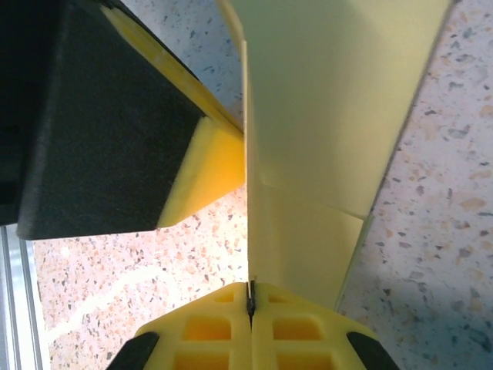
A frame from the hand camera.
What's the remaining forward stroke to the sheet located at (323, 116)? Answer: 4.0 centimeters.
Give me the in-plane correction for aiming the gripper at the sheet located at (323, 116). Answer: Right by 2.6 centimeters, up by 4.8 centimeters.
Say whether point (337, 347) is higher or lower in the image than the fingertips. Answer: Lower.
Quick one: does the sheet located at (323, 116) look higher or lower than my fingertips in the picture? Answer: Higher.
